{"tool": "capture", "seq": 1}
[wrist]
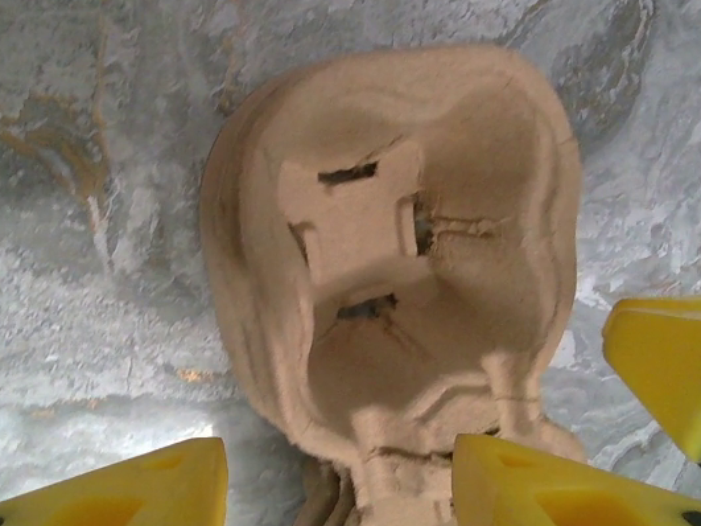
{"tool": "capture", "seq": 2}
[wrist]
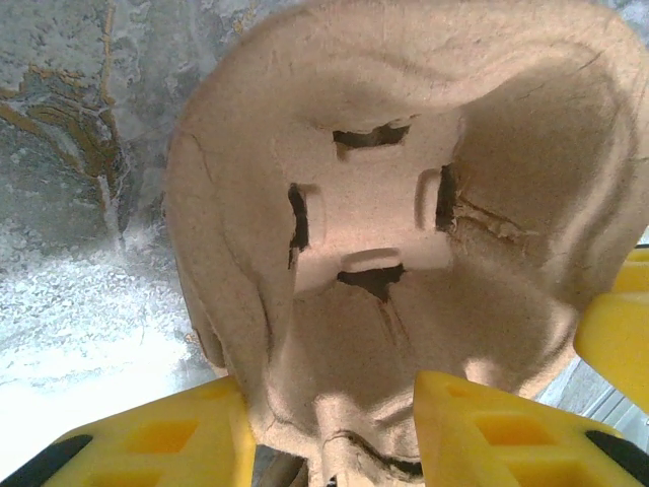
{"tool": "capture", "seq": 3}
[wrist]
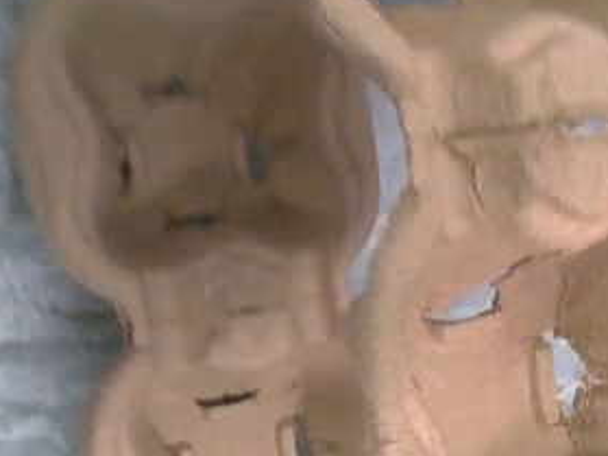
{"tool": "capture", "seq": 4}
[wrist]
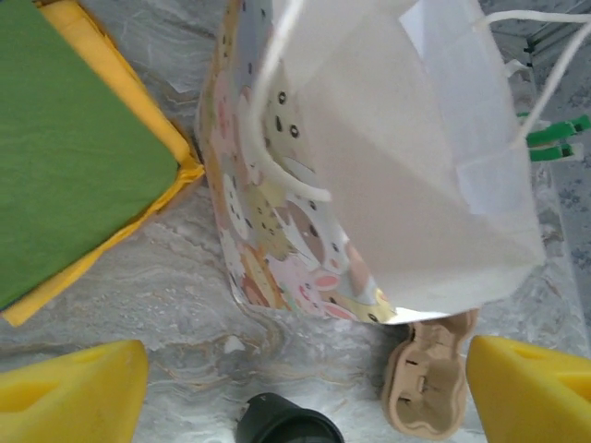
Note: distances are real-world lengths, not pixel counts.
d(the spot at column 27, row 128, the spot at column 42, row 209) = 6.9 centimetres
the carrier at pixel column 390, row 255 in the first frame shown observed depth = 18.1 centimetres
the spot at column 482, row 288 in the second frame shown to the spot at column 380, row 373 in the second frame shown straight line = 4.4 centimetres
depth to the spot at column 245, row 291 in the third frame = 27.0 centimetres
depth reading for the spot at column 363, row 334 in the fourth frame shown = 44.7 centimetres
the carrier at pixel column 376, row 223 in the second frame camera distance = 13.9 centimetres
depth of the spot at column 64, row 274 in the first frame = 14.5 centimetres
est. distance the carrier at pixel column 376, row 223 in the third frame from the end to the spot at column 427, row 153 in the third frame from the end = 2.9 centimetres
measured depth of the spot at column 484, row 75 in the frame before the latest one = 13.7 centimetres
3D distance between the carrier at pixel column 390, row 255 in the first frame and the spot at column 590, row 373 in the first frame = 15.5 centimetres
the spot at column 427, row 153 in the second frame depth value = 12.9 centimetres
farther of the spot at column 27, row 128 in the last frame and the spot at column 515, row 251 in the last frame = The spot at column 27, row 128 in the last frame
